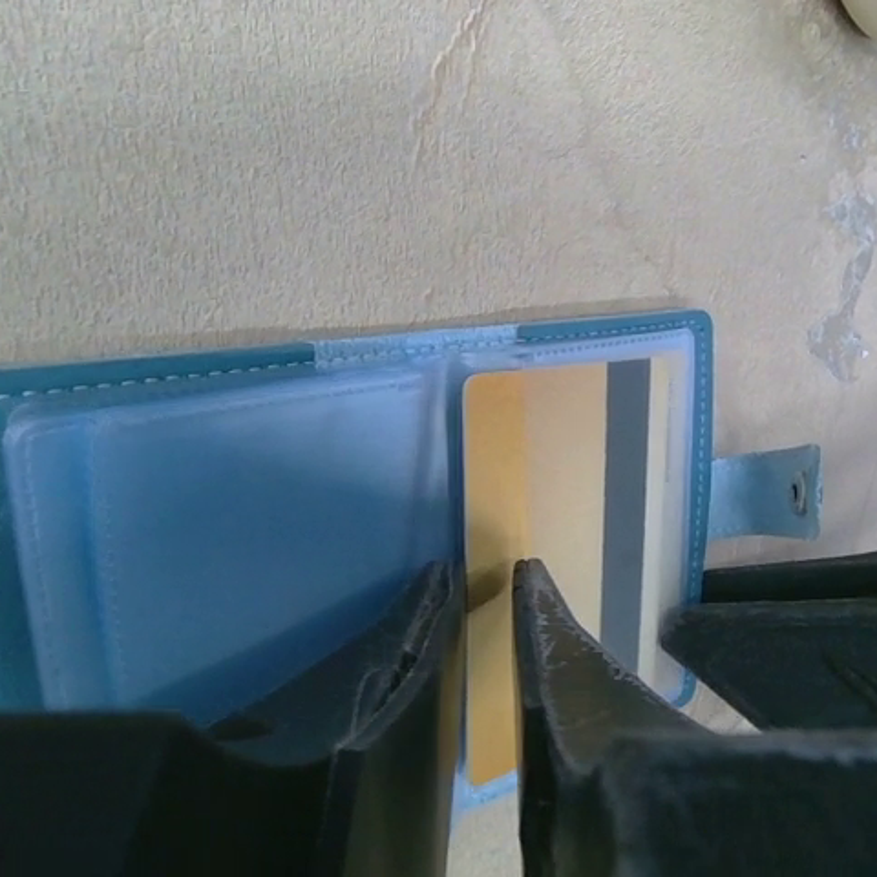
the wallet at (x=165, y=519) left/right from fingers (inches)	1.8 to the left
